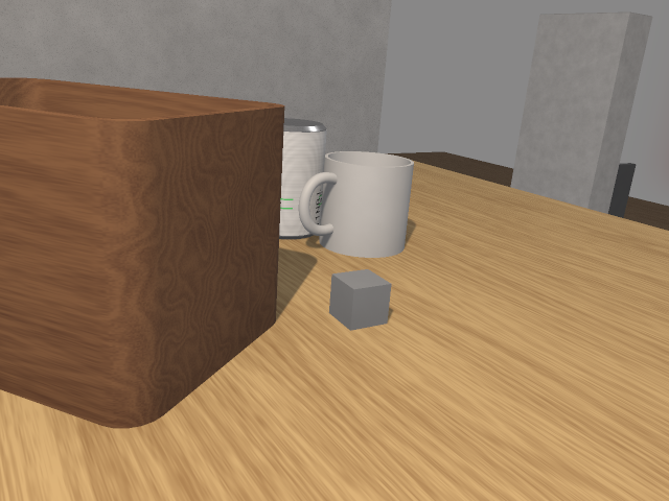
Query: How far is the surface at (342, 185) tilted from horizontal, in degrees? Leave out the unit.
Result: 89
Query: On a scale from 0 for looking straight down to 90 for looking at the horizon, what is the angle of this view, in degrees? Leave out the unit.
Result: 72
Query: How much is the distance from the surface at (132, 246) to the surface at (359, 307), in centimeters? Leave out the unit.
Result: 17.6
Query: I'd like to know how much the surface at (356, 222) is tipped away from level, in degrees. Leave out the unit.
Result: 90
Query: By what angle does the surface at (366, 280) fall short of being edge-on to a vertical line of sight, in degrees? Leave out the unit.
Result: 90
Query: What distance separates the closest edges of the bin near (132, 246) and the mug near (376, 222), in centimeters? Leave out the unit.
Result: 11.7
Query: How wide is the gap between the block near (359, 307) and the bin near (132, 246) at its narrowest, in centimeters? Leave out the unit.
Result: 3.9
